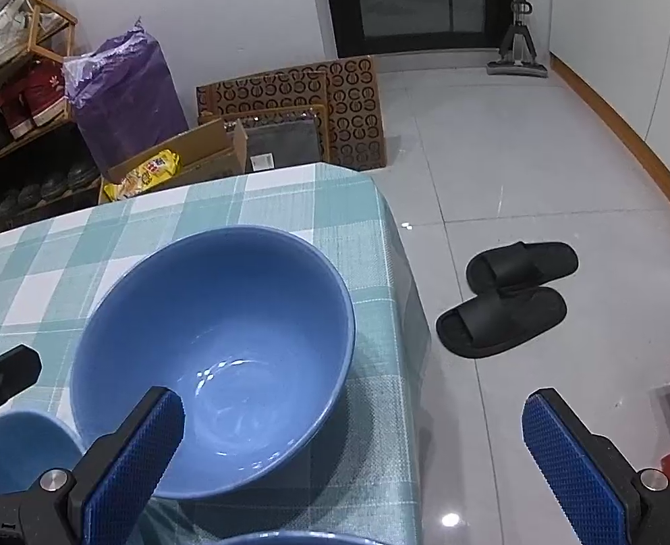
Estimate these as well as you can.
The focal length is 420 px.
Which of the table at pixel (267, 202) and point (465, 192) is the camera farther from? point (465, 192)
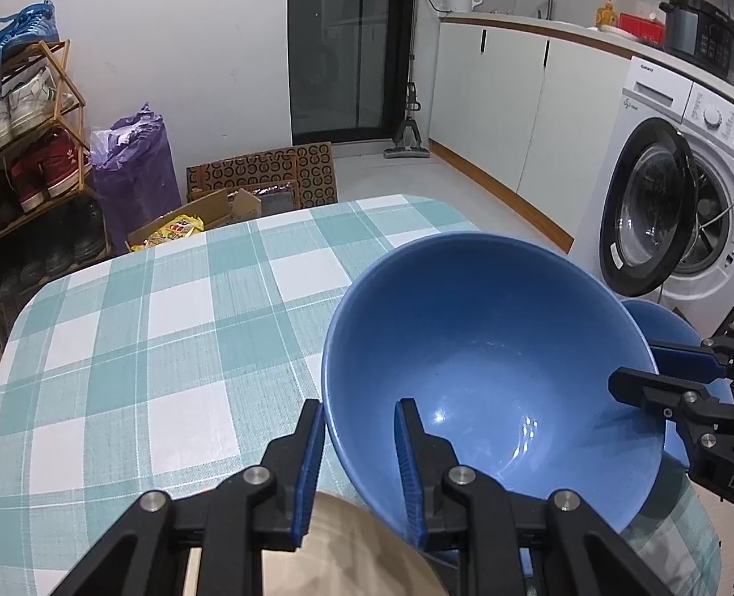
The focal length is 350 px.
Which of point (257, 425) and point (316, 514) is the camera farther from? point (257, 425)
